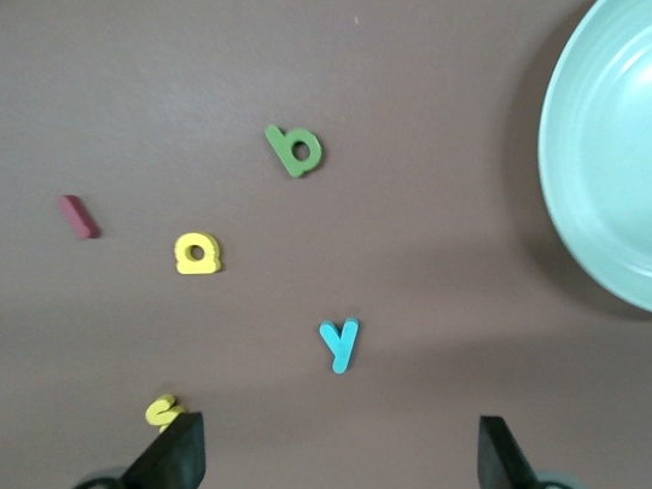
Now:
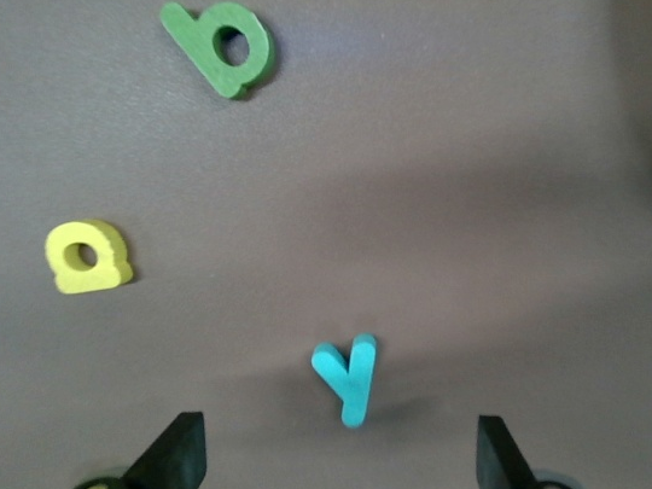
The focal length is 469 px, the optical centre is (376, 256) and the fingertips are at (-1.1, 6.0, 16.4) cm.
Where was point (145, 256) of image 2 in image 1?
[229, 257]
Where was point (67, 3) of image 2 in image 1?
[212, 111]
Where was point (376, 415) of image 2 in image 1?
[353, 368]
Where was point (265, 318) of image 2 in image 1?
[294, 301]
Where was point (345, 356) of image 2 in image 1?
[339, 329]
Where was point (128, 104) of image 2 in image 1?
[236, 171]
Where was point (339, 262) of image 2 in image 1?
[343, 273]
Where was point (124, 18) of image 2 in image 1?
[243, 126]
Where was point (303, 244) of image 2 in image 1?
[323, 261]
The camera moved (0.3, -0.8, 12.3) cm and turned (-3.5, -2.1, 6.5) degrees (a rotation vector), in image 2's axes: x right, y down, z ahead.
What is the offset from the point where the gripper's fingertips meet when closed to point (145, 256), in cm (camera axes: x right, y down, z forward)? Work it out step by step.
In image 1: (229, 257)
Lens distortion: small
Without the rotation = (229, 257) rotated by (3.5, 2.1, -6.5) degrees = (247, 244)
Disparity in x = 247 − 145 = 102 px
Pixels from centre = 247 − 376 = -129 px
Depth = (focal length × move right − pixels from centre × move ahead) ÷ disparity = (469 × 0.3 − (-129) × 12.3) ÷ 102 = (140.7 − (-1586.7)) ÷ 102 = 1727.4 ÷ 102 = 16.9 cm
Right of the camera = (x − centre x) × depth ÷ focal length = (145 − 376) × 16.9 ÷ 469 = -8.3 cm
Down from the camera = (y − centre y) × depth ÷ focal length = (256 − 256) × 16.9 ÷ 469 = 0.0 cm
From the fingertips = (right, down, depth) − fingertips = (-8.3, 0.0, 16.9) − (-1.1, 6.0, 16.4) = (-7.2, -6.0, 0.5) cm
Between the fingers? no
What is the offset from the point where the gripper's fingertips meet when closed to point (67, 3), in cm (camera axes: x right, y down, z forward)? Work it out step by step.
In image 1: (212, 111)
Lens distortion: small
Without the rotation = (212, 111) rotated by (3.5, 2.1, -6.5) degrees = (211, 100)
Disparity in x = 211 − 67 = 144 px
Pixels from centre = 211 − 376 = -165 px
Depth = (focal length × move right − pixels from centre × move ahead) ÷ disparity = (469 × 0.3 − (-165) × 12.3) ÷ 144 = (140.7 − (-2029.5)) ÷ 144 = 2170.2 ÷ 144 = 15.1 cm
Right of the camera ≈ -10.1 cm
Down from the camera ≈ -8.3 cm
From the fingertips = (right, down, depth) − fingertips = (-10.1, -8.3, 15.1) − (-1.1, 6.0, 16.4) = (-9.0, -14.3, -1.3) cm
Between the fingers? no
